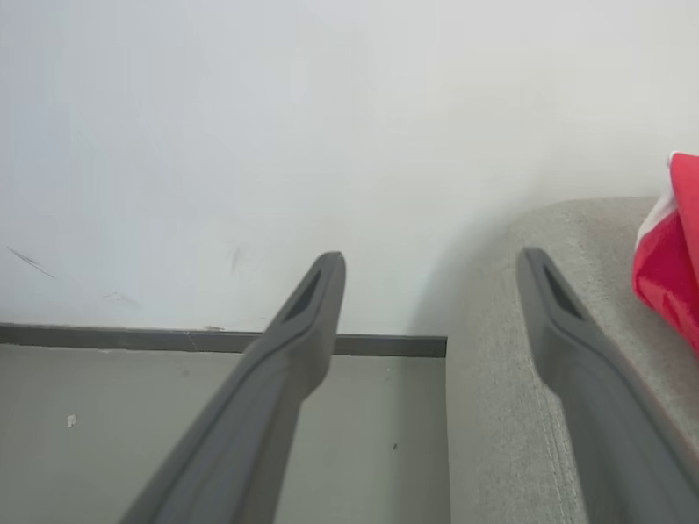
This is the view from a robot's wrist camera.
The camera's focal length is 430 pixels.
closer to camera (the seat at pixel (504, 444) vs the point at (104, 330)):
the seat at pixel (504, 444)
camera-to-point at (677, 109) distance:
319 mm
camera range to the point at (416, 386):
600 mm
the point at (586, 418) distance from lens:
67 mm
